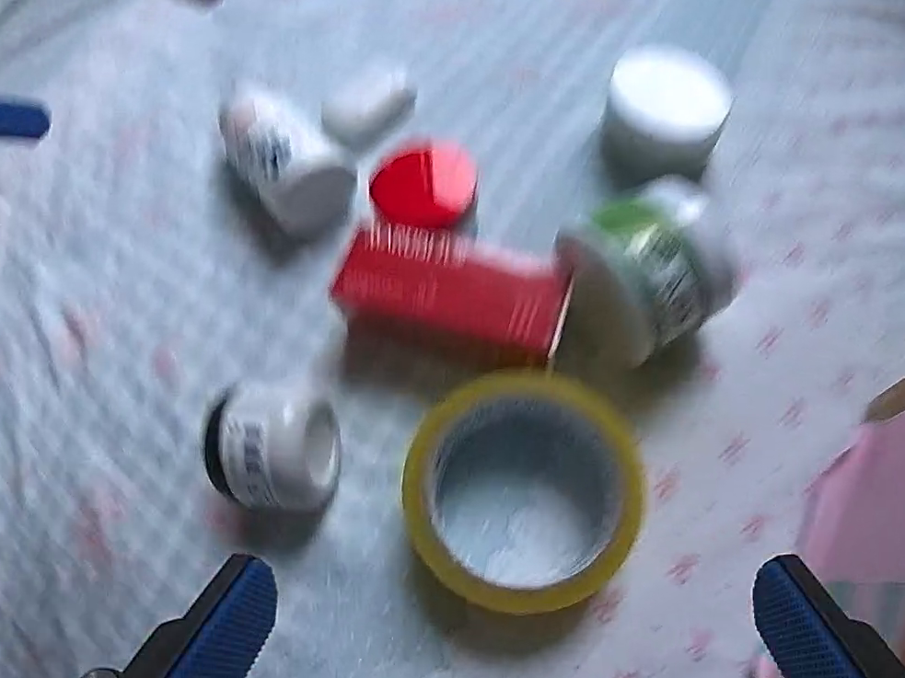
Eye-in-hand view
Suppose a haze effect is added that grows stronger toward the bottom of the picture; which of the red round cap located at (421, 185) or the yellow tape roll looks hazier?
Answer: the yellow tape roll
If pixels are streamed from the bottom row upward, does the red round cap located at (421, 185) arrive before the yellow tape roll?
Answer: no
